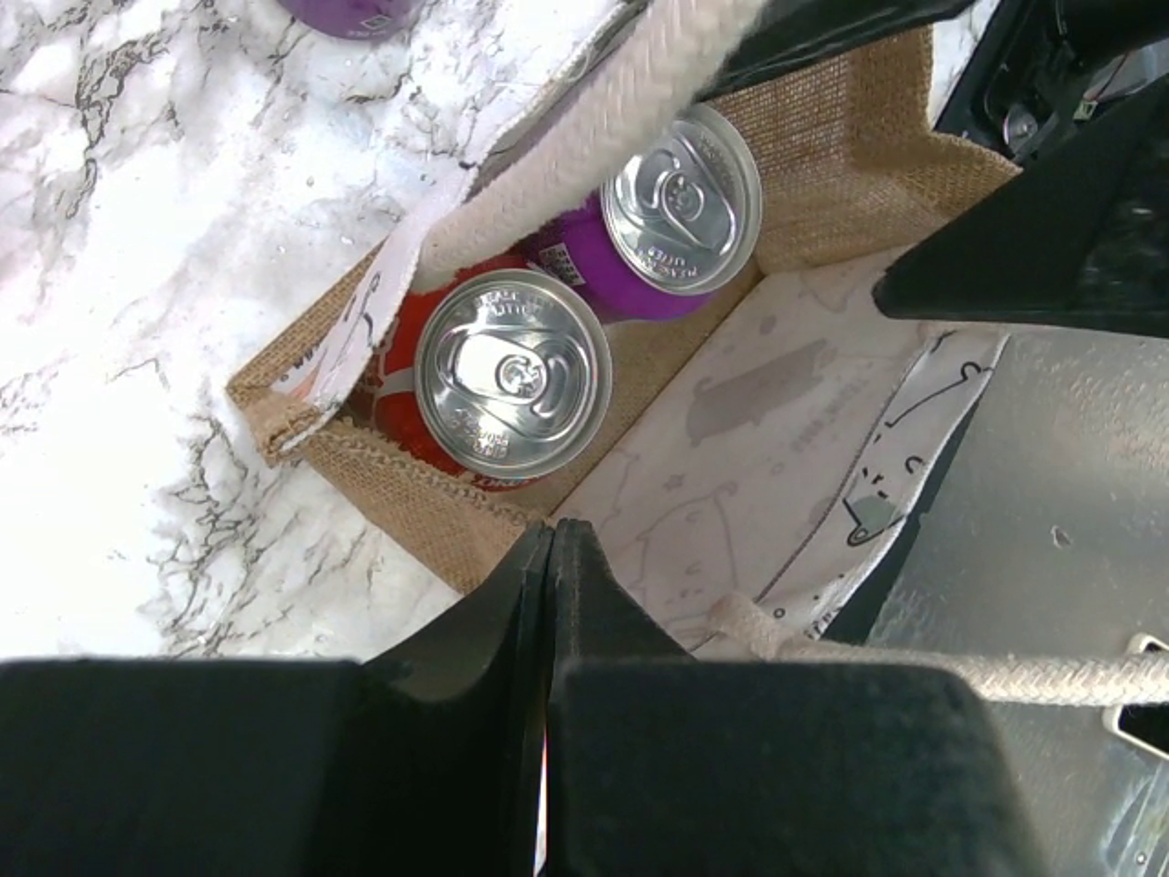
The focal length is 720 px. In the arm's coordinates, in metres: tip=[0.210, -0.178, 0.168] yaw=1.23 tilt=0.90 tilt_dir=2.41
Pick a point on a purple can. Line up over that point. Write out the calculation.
Purple can: pixel (678, 201)
Where the gripper would land: (406, 472)
Gap right in the picture ≈ 0.052 m
Gap up in the picture ≈ 0.083 m
Picture right, in the arm's axes = (cos(yaw), sin(yaw)) = (cos(1.23), sin(1.23)) = (0.334, 0.942)
Picture up, in the arm's axes = (-sin(yaw), cos(yaw)) = (-0.942, 0.334)
Move = gap right × picture right + gap up × picture up = 0.052 × (0.334, 0.942) + 0.083 × (-0.942, 0.334) = (-0.061, 0.077) m
New position = tip + move = (0.210, -0.178) + (-0.061, 0.077) = (0.149, -0.101) m
Distance to move = √((-0.061)² + 0.077²) = 0.098 m
Lined up before the move (within 0.02 m)? 0.098 ≥ 0.02, so no
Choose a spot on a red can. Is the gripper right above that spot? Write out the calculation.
Red can: pixel (510, 375)
Where the gripper would land: (406, 472)
Gap right in the picture ≈ 0.002 m
Gap up in the picture ≈ 0.035 m
Picture right, in the arm's axes = (cos(yaw), sin(yaw)) = (cos(1.23), sin(1.23)) = (0.334, 0.942)
Picture up, in the arm's axes = (-sin(yaw), cos(yaw)) = (-0.942, 0.334)
Move = gap right × picture right + gap up × picture up = 0.002 × (0.334, 0.942) + 0.035 × (-0.942, 0.334) = (-0.032, 0.014) m
New position = tip + move = (0.210, -0.178) + (-0.032, 0.014) = (0.178, -0.164) m
Distance to move = √((-0.032)² + 0.014²) = 0.035 m
Lined up (within 0.02 m)? 0.035 ≥ 0.02, so no
